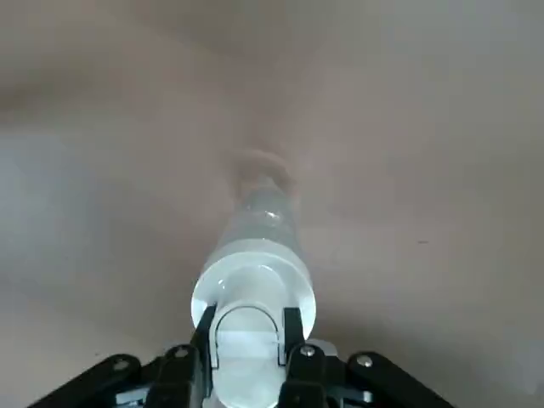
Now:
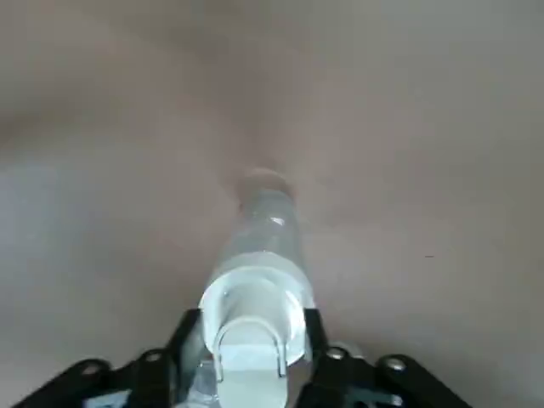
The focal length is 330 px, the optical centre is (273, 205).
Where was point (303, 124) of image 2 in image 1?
[304, 113]
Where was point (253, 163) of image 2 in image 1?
[254, 149]
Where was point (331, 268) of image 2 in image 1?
[326, 257]
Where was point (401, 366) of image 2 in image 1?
on the gripper
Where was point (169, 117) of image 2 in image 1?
[175, 101]
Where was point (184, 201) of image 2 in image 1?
[185, 184]
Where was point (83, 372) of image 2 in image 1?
on the gripper
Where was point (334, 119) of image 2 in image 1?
[334, 109]
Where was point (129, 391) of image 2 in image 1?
on the gripper
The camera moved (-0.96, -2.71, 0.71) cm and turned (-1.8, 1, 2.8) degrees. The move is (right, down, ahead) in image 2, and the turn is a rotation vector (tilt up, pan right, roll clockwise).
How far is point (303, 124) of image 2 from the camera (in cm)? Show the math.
Same point in image 1: (304, 113)
Lens distortion: small
With the camera's turn undone = (304, 113) rotated by (1.8, -1, -2.8) degrees = (294, 101)
Disparity in y = 101 - 124 = -23 px
Pixels from centre = 101 - 205 = -104 px
Depth = (focal length × move down - pixels from centre × move ahead) / disparity = (330 × (-2.71) - (-104) × 0.71) / (-23) = (-894.3 - (-73.84)) / (-23) = -820.46 / (-23) = 35.7 cm
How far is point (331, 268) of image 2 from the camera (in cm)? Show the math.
Same point in image 1: (326, 257)
Lens distortion: small
With the camera's turn undone = (326, 257) rotated by (1.8, -1, -2.8) degrees = (322, 244)
Disparity in y = 244 - 268 = -24 px
Pixels from centre = 244 - 205 = 39 px
Depth = (focal length × move down - pixels from centre × move ahead) / disparity = (330 × (-2.71) - 39 × 0.71) / (-24) = (-894.3 - 27.69) / (-24) = -921.99 / (-24) = 38.4 cm
